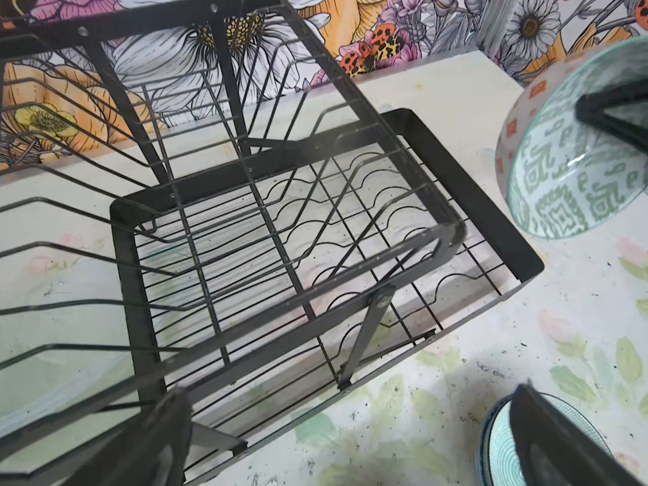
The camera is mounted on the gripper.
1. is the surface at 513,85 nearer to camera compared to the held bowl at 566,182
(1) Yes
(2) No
(2) No
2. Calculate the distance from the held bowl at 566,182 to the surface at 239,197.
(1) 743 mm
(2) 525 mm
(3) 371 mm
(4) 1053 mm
(3) 371 mm
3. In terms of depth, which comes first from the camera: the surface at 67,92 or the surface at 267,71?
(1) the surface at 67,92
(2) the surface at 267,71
(1) the surface at 67,92
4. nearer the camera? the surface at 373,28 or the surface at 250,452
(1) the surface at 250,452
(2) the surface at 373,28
(1) the surface at 250,452
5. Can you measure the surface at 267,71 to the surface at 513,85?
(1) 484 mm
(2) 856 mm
(1) 484 mm
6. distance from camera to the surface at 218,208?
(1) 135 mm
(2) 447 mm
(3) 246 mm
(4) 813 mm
(2) 447 mm
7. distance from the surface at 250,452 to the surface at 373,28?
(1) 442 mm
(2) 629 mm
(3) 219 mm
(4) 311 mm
(2) 629 mm
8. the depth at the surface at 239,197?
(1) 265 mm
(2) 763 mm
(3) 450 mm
(3) 450 mm
